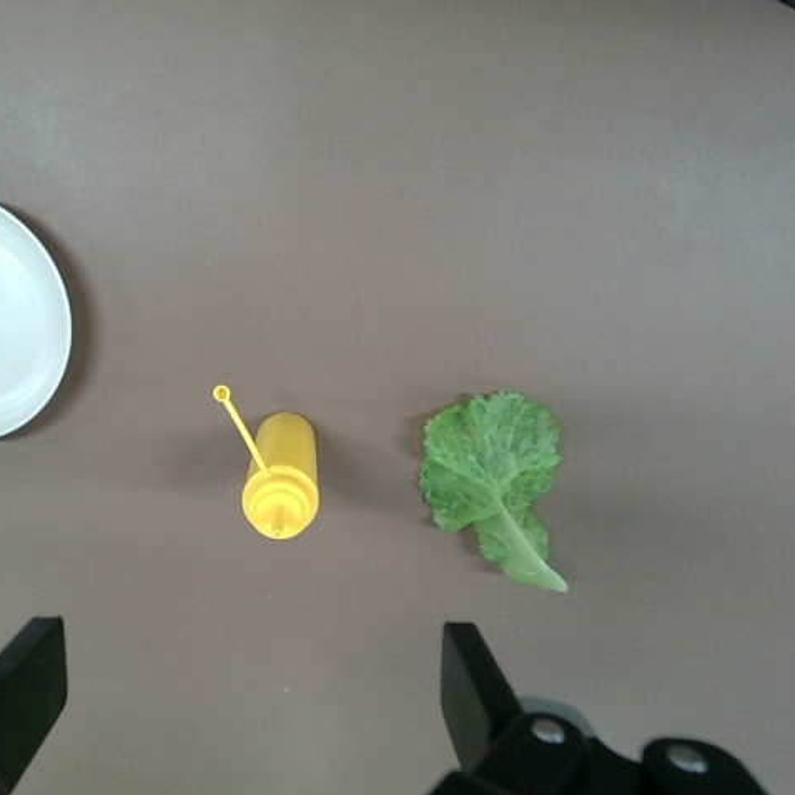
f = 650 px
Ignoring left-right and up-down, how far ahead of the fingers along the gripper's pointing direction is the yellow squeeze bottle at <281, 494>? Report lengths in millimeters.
223 mm from the fingertips.

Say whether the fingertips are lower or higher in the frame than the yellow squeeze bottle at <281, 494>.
In the frame, the fingertips appear lower than the yellow squeeze bottle at <281, 494>.

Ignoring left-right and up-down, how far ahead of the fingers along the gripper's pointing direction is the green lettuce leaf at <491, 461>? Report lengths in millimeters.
347 mm from the fingertips.

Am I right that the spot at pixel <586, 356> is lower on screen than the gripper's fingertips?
No.

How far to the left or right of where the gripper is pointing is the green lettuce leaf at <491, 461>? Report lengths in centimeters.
Just about 16.5 cm right.

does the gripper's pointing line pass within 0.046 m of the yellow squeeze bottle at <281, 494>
yes

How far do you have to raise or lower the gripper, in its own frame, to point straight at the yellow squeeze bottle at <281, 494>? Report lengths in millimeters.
Move the gripper 22 mm down.

